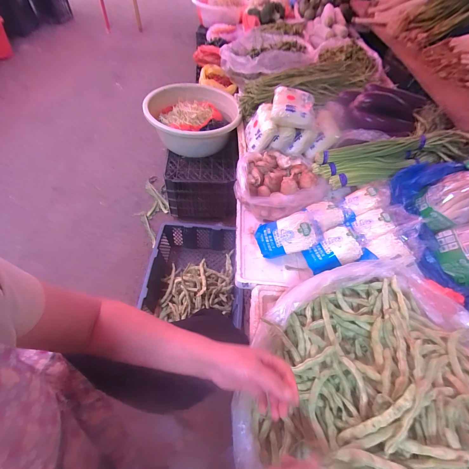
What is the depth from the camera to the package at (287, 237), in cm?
68.3
